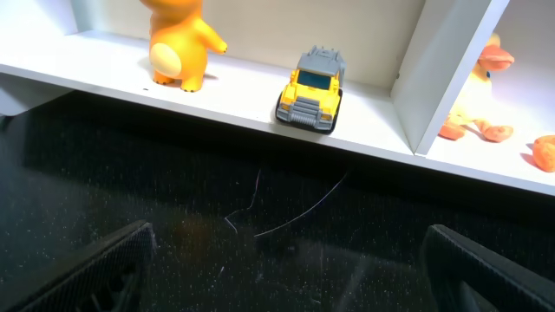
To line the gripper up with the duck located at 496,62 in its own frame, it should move 23.6 cm right and 2.9 cm up.
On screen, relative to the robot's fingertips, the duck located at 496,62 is higher.
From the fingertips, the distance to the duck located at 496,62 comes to 36.3 cm.
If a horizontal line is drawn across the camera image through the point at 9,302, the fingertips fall above it.
